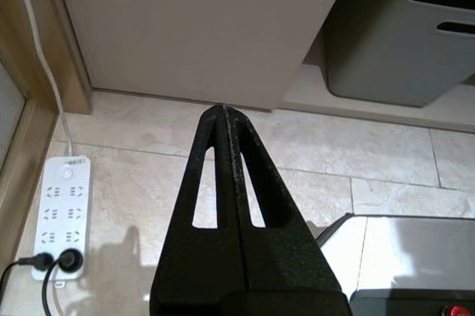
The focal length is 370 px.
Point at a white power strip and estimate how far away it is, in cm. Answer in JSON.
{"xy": [64, 206], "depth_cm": 74.2}
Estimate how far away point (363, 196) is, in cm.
78.9
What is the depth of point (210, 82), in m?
0.77
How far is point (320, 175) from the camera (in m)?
0.80
